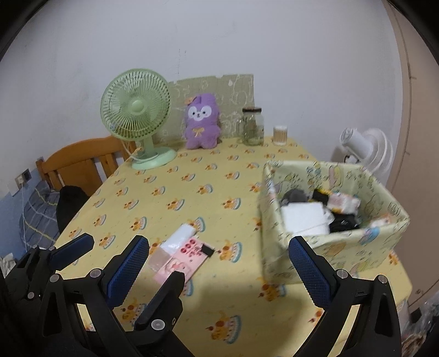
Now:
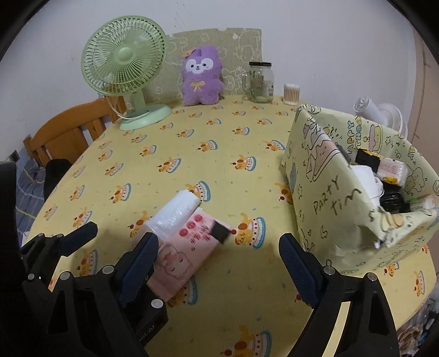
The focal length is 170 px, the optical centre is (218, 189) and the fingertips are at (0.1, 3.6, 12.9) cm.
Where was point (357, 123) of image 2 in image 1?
[315, 167]
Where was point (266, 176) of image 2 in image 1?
[247, 213]
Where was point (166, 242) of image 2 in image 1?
[172, 256]
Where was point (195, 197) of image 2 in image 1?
[193, 228]
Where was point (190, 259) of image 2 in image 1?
[189, 267]
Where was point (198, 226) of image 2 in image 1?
[193, 247]
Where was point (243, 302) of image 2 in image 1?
[222, 295]
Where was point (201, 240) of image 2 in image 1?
[196, 255]
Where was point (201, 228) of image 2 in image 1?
[195, 248]
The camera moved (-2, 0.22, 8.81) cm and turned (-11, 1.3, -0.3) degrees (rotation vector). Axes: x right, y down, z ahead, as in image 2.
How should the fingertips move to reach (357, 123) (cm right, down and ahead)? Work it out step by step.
In image 1: (315, 167)
Lens distortion: too large to triangulate
Estimated depth ≈ 14.6 cm
Right of the camera ≈ 17.4 cm
Down from the camera ≈ -8.2 cm
From the fingertips = (right, down, depth) - fingertips = (17.4, -8.2, 14.6) - (0.1, 3.6, 12.9) = (17.3, -11.8, 1.7) cm
Between the fingers? no
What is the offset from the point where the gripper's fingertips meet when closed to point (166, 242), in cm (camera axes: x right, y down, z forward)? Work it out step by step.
In image 1: (172, 256)
Lens distortion: too large to triangulate
Estimated depth ≈ 14.5 cm
Right of the camera ≈ -4.8 cm
Down from the camera ≈ 4.9 cm
From the fingertips = (right, down, depth) - fingertips = (-4.8, 4.9, 14.5) - (0.1, 3.6, 12.9) = (-4.9, 1.3, 1.6) cm
Between the fingers? maybe
